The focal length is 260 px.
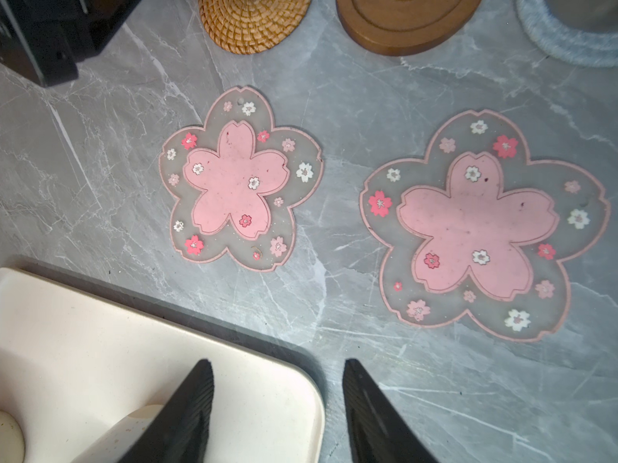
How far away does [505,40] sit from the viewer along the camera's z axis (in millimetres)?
204

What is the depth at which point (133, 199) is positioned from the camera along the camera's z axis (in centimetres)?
23.9

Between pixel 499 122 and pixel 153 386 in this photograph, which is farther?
pixel 153 386

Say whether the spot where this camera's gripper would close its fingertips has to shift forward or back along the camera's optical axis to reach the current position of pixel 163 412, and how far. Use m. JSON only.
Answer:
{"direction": "back", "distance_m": 0.029}

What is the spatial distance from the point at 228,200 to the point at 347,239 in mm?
108

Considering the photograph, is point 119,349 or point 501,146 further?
point 119,349

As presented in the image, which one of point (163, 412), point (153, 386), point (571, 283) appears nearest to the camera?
point (163, 412)

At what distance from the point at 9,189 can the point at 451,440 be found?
48.8cm

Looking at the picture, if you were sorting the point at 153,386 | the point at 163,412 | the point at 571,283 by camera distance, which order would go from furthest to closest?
the point at 153,386
the point at 571,283
the point at 163,412

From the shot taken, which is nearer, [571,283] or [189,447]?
[189,447]

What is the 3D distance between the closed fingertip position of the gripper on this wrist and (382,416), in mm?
40

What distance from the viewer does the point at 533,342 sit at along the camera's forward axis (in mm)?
203

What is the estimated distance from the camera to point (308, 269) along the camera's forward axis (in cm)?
22.0

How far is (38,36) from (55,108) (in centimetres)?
26.5

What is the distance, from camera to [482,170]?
204 millimetres

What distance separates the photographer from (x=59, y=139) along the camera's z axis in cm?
25.0

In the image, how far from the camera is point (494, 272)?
0.668 feet

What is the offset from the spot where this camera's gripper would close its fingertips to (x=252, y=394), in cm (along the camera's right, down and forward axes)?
(-3.6, 8.3, 12.8)

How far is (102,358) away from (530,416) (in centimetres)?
36.0

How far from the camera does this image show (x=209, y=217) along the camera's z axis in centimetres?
22.8

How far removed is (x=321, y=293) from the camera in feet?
0.72

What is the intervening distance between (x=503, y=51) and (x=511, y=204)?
0.10m

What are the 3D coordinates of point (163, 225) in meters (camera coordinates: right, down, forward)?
(-0.140, -0.006, 0.235)

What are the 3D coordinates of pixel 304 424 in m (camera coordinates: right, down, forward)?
(-0.005, 0.147, 0.217)

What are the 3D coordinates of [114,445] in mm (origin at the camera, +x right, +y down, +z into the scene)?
(-139, 143, 173)

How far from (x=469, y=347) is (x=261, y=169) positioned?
204 millimetres

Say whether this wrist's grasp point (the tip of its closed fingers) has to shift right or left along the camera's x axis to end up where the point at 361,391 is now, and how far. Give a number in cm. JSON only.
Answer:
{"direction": "right", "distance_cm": 2.8}
